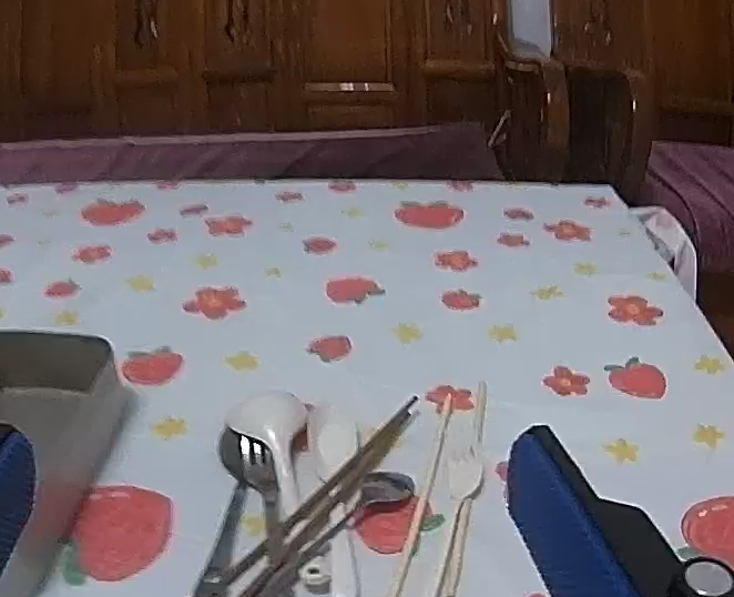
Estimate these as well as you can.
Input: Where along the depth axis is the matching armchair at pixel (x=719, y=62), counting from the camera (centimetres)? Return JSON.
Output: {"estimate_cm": 137.0}
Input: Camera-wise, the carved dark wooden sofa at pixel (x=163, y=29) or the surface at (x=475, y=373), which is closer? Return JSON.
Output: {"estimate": "surface at (x=475, y=373)"}
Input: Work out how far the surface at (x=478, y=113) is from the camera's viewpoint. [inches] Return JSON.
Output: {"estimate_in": 56.6}
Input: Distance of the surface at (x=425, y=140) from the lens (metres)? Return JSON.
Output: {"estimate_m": 1.372}
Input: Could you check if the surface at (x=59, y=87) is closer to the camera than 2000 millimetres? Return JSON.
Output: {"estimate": true}
